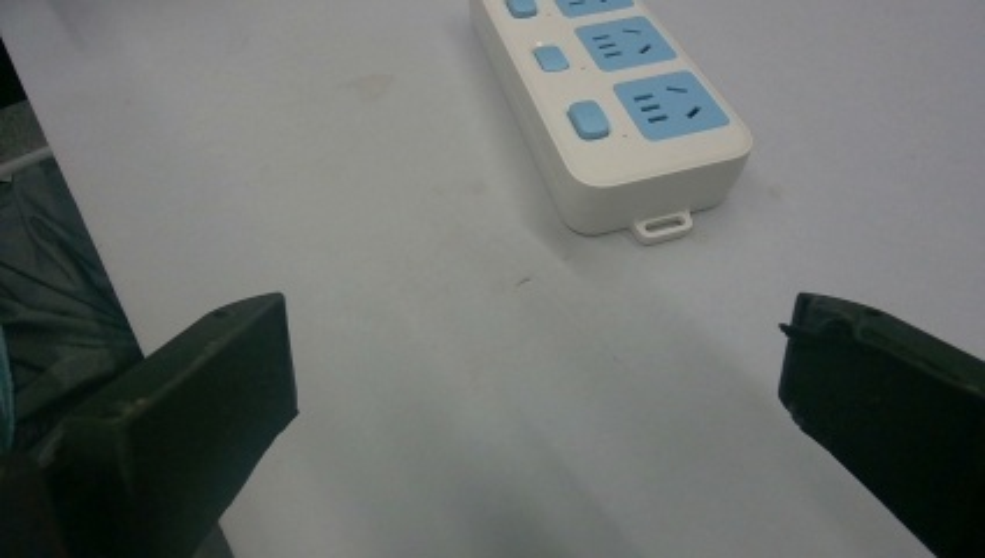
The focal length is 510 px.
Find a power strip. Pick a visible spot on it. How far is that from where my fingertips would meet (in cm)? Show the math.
Where the fingertips would meet: pixel (531, 307), depth ≈ 11.2 cm
Power strip: pixel (637, 136), depth ≈ 18.2 cm
Forward = object depth - fingertip depth = 18.2 - 11.2 = 7.0 cm
Right of the fingertips ≈ 4.4 cm
Down from the fingertips ≈ -5.8 cm
Straight-line distance = √(forward² + right² + down²) = √(7.0² + 4.4² + (-5.8)²) = 10.1 cm
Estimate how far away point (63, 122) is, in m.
0.244
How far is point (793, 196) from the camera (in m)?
0.201
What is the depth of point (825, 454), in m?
0.147
